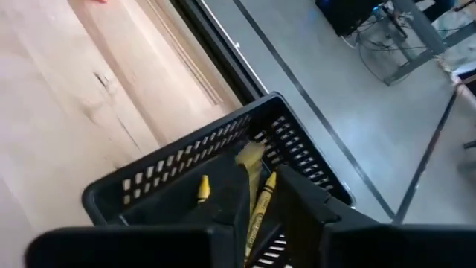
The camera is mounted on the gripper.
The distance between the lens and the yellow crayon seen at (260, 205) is 20.2 cm.
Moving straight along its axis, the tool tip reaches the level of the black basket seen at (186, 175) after 6.8 cm.
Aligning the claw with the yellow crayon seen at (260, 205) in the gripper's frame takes 0.4 cm to the right and 7.1 cm down.
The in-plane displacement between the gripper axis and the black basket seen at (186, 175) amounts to 5.4 cm to the left and 4.0 cm down.
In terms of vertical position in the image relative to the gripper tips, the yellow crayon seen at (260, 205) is further down.
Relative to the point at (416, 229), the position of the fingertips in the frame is higher.
